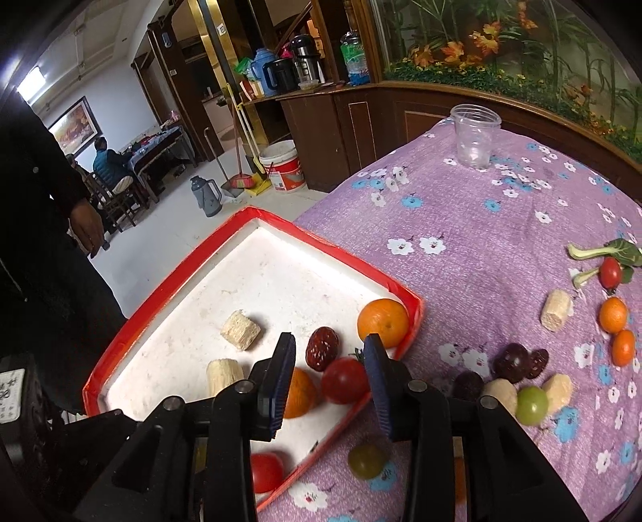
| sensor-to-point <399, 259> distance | 22.5 cm. |
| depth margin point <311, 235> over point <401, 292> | 3.8 cm. |
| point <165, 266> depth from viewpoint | 166.7 cm. |
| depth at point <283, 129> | 176.9 cm. |
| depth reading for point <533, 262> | 18.2 cm. |
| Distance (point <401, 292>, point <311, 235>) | 8.9 cm. |
